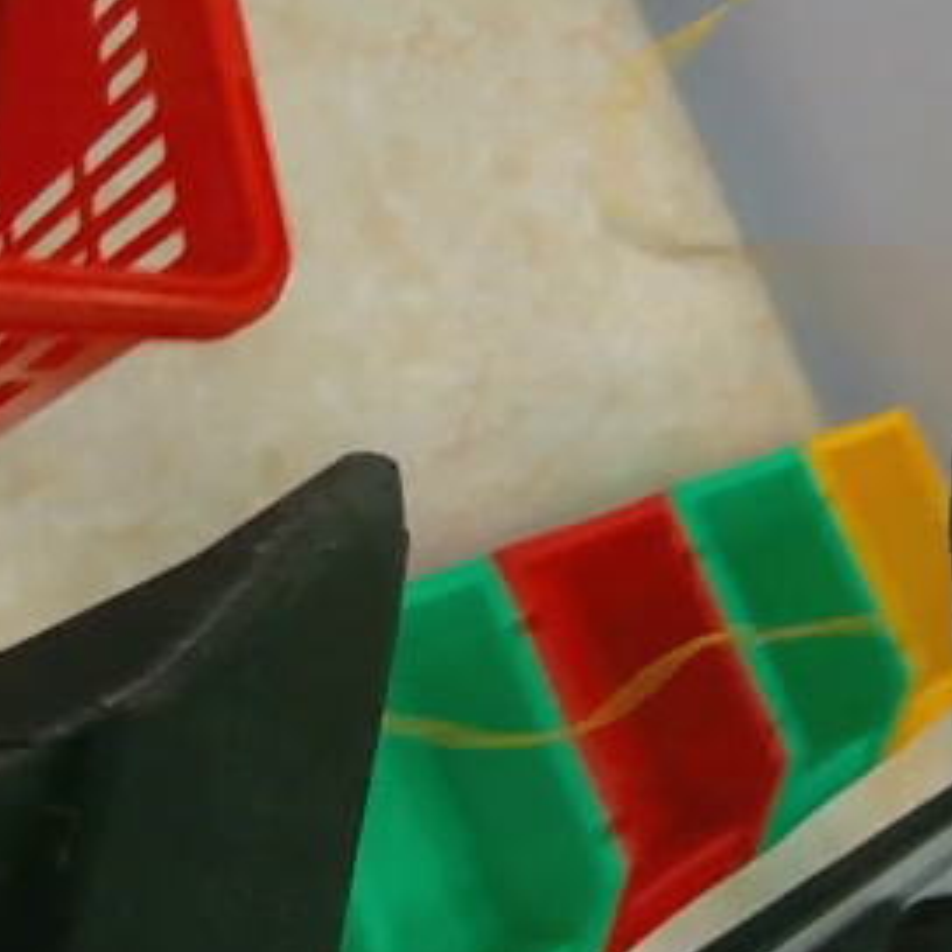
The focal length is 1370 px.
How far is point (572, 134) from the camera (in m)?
0.895
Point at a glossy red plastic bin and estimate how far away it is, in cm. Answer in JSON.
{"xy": [610, 589], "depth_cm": 69.1}
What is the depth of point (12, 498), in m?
0.533
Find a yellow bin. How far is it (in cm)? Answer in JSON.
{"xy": [873, 467], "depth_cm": 86.4}
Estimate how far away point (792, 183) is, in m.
1.039
